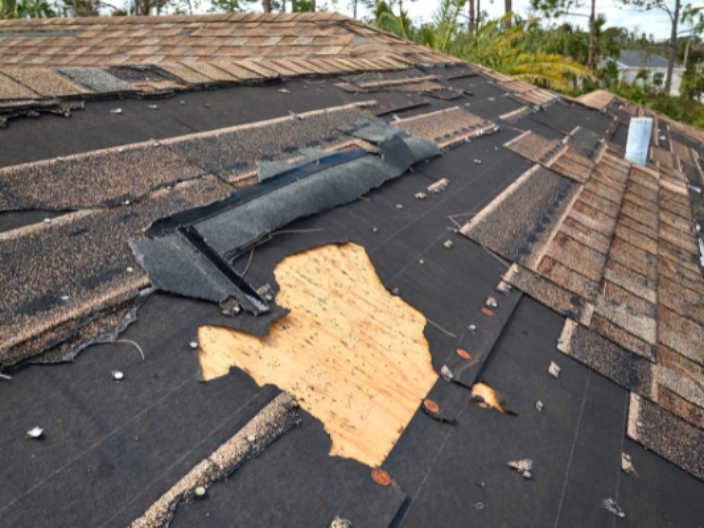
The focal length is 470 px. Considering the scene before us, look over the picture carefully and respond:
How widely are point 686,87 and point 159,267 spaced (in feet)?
140

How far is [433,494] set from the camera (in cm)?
145

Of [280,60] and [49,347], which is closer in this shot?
[49,347]

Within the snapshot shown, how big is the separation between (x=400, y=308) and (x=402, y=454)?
2.57 ft

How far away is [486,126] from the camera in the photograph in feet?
18.0

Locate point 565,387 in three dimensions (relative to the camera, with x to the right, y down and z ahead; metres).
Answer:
(0.92, 0.53, 2.11)

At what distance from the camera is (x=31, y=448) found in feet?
3.82

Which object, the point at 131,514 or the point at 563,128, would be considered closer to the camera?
the point at 131,514

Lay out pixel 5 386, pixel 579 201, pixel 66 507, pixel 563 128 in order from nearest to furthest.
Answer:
pixel 66 507 < pixel 5 386 < pixel 579 201 < pixel 563 128

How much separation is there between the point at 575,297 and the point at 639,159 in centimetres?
440

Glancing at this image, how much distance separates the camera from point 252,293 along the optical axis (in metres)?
1.85

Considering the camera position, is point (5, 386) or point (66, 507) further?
point (5, 386)

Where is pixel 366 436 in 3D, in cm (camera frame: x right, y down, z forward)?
(4, 56, 153)

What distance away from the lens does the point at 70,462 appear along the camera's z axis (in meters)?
1.16

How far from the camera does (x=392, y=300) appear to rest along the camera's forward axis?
7.29 feet

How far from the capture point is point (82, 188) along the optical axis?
2196mm

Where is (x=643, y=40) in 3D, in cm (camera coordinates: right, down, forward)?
(3155, -2436, 5384)

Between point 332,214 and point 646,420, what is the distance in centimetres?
175

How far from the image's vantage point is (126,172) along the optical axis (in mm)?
2438

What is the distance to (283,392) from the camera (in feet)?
5.06

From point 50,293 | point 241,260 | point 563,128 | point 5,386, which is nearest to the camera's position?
point 5,386

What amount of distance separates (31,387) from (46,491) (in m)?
0.34

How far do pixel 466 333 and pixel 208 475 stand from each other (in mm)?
1353
